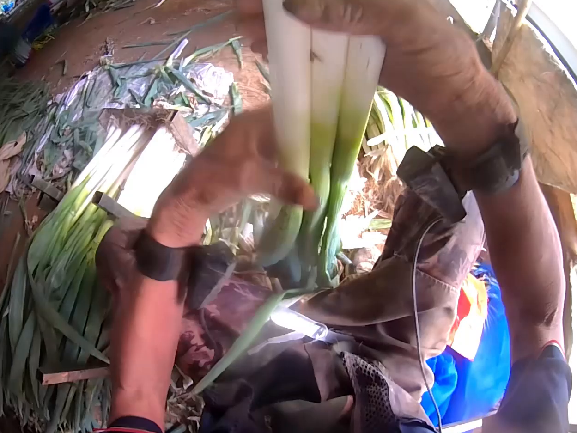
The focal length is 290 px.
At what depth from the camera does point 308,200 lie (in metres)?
0.208

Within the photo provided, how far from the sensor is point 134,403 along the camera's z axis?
0.216 meters

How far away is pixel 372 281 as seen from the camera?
1.437 ft

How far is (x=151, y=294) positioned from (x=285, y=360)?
0.254 meters

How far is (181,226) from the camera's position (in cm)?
24.5

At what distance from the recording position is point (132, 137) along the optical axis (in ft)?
2.167

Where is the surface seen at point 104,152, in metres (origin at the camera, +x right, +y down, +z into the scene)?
(-0.484, -0.185, 0.632)

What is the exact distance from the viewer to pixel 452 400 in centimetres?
59.4

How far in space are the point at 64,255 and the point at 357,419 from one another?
1.953 feet

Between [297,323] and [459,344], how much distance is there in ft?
1.778

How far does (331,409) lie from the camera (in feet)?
1.002

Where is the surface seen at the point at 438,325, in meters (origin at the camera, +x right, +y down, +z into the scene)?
(0.238, 0.160, 0.373)

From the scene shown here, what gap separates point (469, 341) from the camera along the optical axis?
631 mm

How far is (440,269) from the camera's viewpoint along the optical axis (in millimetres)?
365

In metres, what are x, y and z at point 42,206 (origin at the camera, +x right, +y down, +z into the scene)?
(-0.615, -0.044, 0.518)

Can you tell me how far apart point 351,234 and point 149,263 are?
699 millimetres

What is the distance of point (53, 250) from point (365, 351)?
650mm
